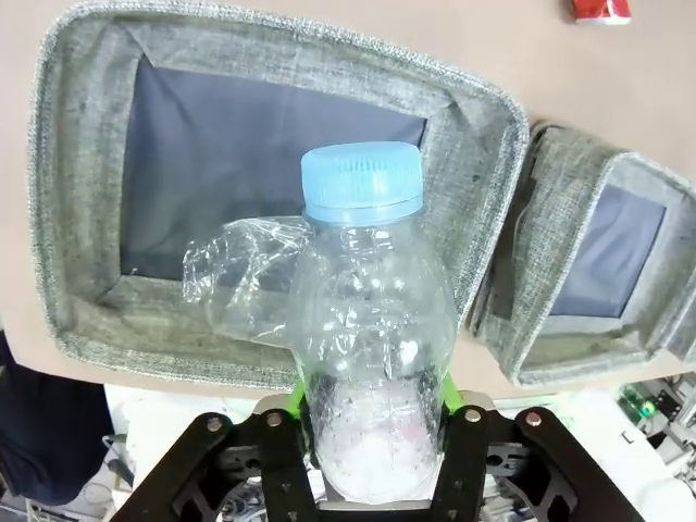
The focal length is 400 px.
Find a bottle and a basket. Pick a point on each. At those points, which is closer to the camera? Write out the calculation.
Bottle: at (370, 326), depth ≈ 10.0 cm
Basket: at (65, 218), depth ≈ 21.8 cm
Comparison: 10.0 < 21.8
Closer: bottle
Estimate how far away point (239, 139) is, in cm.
25.2
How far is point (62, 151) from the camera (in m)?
0.19
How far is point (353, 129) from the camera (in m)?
0.27
